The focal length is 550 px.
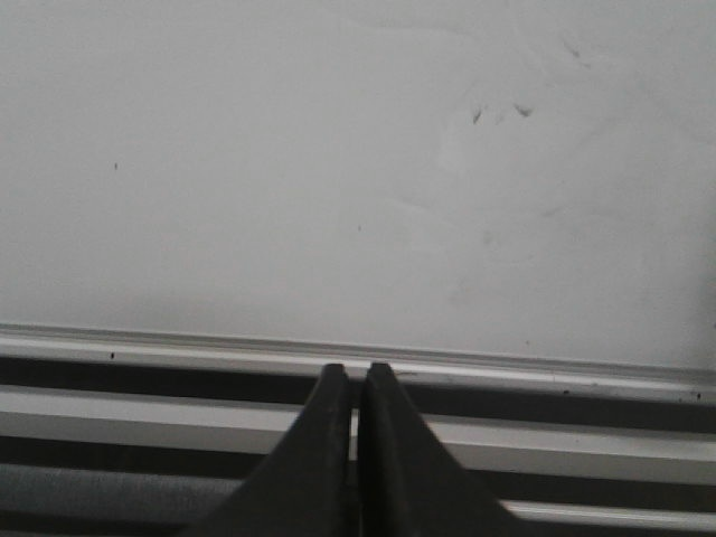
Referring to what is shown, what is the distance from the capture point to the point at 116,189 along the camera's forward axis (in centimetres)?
22.8

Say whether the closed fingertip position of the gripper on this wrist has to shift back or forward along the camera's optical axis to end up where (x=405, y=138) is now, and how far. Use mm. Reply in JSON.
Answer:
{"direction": "forward", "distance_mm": 97}

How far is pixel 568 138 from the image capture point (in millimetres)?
211

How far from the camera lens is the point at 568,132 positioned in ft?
0.688

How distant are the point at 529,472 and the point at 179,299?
0.205 meters

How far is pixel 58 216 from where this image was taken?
234mm

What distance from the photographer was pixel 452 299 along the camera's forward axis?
0.247 m

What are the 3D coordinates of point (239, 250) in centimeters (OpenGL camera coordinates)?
(-5.2, -0.2, -23.9)

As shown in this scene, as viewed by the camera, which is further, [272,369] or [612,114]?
[272,369]

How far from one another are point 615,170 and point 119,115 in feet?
0.633

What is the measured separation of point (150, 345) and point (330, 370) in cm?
18.9

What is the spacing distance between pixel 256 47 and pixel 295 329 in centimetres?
12.6

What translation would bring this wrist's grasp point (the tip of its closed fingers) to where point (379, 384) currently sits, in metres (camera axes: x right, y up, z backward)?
(0.004, 0.008, 0.017)

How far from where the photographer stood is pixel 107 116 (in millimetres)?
214

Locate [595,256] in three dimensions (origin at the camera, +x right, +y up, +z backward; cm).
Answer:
(10.0, -0.4, -23.4)

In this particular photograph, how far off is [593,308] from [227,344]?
170 mm

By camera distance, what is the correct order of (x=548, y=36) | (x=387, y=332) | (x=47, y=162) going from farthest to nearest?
(x=387, y=332)
(x=47, y=162)
(x=548, y=36)

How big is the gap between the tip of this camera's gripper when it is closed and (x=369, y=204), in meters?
0.121

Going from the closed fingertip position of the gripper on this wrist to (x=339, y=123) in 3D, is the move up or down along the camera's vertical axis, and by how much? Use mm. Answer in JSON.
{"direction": "up", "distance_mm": 80}

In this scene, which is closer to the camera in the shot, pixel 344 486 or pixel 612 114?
pixel 344 486

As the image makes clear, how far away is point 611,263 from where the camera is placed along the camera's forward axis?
23.6cm

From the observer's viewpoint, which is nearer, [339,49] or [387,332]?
[339,49]

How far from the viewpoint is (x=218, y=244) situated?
238 millimetres

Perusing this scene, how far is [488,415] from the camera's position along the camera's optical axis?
0.288 meters

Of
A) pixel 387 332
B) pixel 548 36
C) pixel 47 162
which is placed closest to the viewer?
pixel 548 36

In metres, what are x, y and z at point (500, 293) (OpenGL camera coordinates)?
(0.063, -0.021, -0.245)
